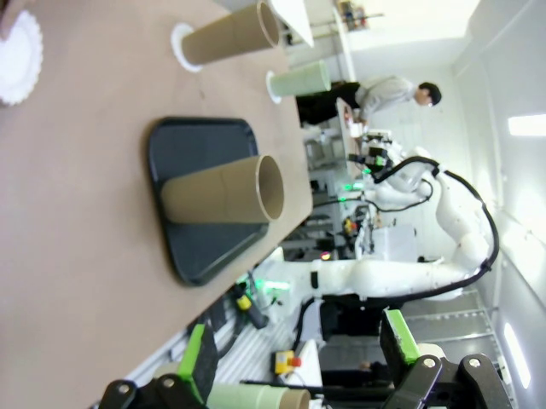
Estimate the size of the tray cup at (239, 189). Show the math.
Physical size: about 17.0 cm
Edges: (161, 189), (283, 189)
Apparent size = 283 - 161 = 122 px
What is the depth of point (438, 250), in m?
4.245
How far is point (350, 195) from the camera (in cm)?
249.4
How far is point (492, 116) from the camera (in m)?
3.308
